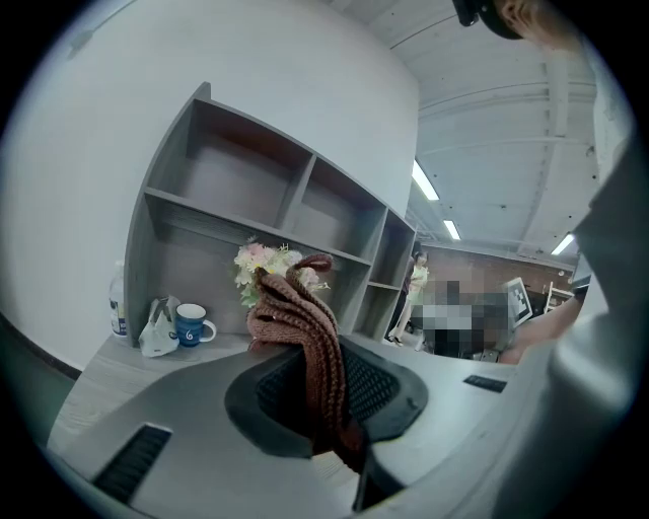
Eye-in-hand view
Query: Give the depth of the blue mug at (189, 327) relative to the camera.
Result: Roughly 27 centimeters from the viewpoint.
Query: Tell me the distance from the viewpoint to the shelf at (254, 193).
Result: Roughly 39 centimeters from the viewpoint.
Query: If you measured from the camera, would the cloth at (303, 334) or the surface at (364, 217) be closer?
Result: Pretty sure it's the cloth at (303, 334).
Query: Which lies at the greater depth: the surface at (403, 251) or the surface at (269, 121)?
Result: The surface at (403, 251) is farther.
Query: From where this photo was taken, how far away is the surface at (238, 131)?
Result: The camera is 28 centimeters from the surface at (238, 131).
Query: Distance of the surface at (231, 156) from the lens?
Result: The depth is 34 centimeters.
